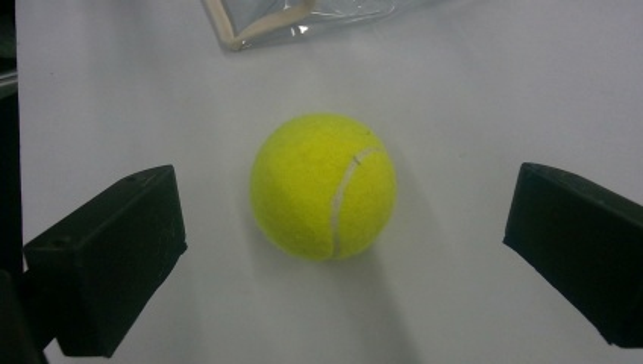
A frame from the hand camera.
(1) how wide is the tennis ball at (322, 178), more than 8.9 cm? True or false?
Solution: false
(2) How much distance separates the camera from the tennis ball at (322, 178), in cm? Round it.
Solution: 12
